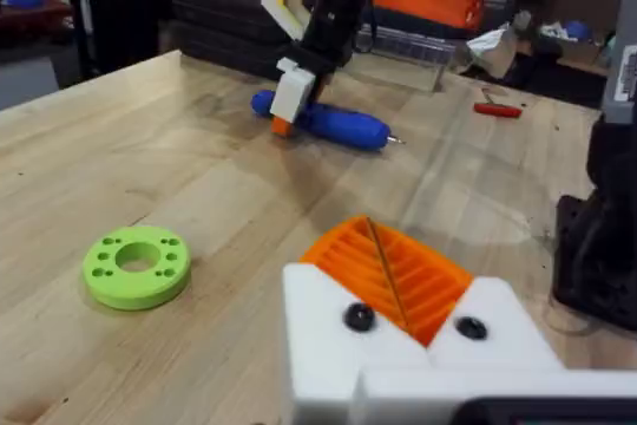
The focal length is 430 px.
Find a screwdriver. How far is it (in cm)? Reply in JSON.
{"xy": [352, 129], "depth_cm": 57.7}
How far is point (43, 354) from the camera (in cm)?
31.3
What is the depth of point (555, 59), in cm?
158.2
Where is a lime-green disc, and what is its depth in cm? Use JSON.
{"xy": [137, 261], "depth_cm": 39.2}
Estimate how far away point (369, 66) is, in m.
0.827
